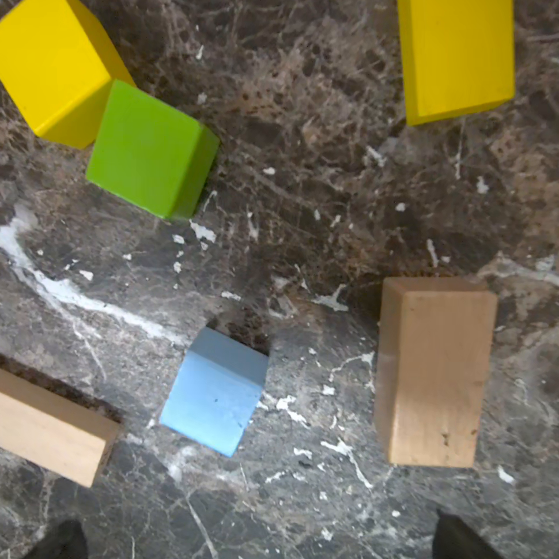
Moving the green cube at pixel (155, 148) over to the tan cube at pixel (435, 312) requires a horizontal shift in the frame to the right.
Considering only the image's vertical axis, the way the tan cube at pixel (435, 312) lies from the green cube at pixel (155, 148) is down.
